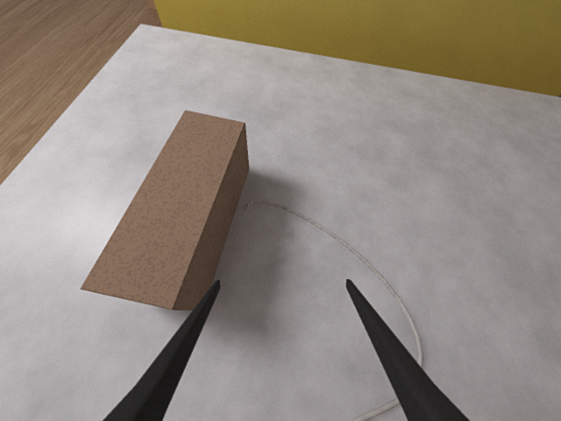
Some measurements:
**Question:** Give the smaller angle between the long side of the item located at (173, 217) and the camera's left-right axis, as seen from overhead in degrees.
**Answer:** 79

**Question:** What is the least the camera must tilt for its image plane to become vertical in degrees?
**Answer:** 64

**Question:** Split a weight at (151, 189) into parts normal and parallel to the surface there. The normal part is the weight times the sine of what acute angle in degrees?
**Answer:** 90

